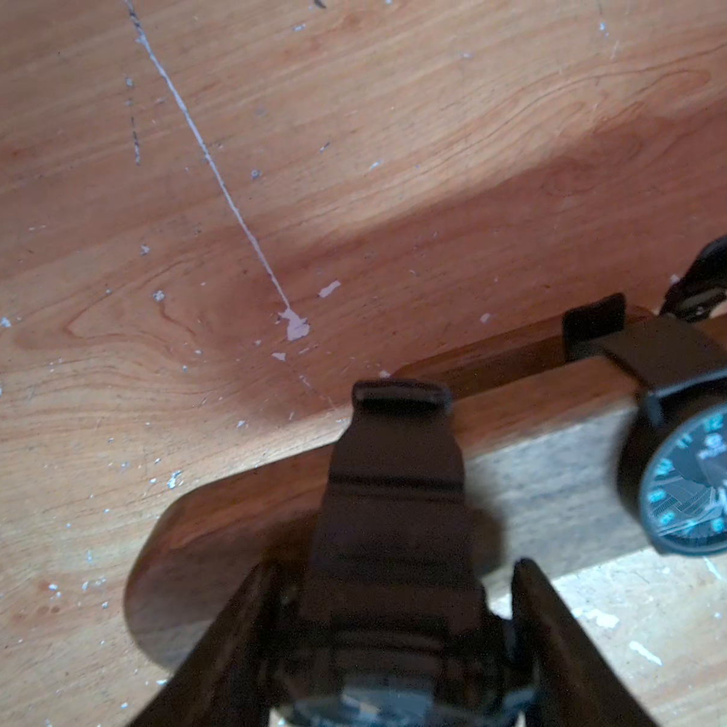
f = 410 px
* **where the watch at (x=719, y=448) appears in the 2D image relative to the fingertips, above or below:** above
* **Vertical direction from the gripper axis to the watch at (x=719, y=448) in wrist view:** up
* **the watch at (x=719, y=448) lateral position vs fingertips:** 0.074 m right
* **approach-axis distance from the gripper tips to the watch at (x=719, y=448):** 0.011 m
